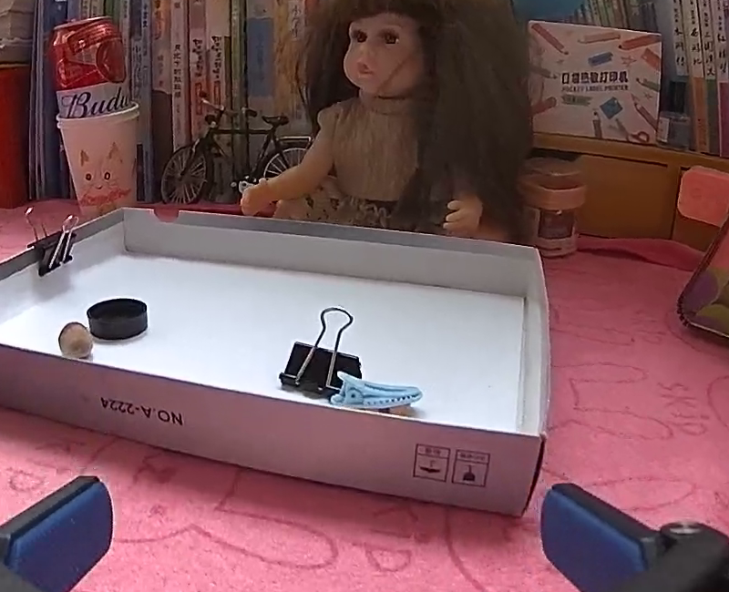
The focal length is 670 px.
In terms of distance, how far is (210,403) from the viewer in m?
0.25

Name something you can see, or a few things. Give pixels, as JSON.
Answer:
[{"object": "light blue clip", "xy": [375, 394]}]

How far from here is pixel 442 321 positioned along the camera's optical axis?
15.36 inches

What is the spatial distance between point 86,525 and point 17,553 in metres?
0.02

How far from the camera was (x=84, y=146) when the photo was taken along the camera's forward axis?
55.3cm

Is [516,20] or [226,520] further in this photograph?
[516,20]

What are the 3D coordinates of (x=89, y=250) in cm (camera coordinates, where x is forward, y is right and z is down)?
(44.0, -18.8, -3.3)

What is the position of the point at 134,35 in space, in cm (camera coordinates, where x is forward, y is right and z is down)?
(60.4, -22.1, -25.7)

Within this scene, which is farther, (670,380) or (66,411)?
(670,380)

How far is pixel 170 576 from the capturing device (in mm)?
198

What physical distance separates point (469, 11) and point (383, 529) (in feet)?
1.21

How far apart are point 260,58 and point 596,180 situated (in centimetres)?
32.9

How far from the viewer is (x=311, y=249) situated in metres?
0.46

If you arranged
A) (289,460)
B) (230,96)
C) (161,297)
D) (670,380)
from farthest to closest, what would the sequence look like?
(230,96), (161,297), (670,380), (289,460)

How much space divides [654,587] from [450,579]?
144 mm

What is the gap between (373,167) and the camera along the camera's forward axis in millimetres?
510

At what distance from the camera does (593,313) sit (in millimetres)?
420

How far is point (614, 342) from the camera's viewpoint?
1.242ft
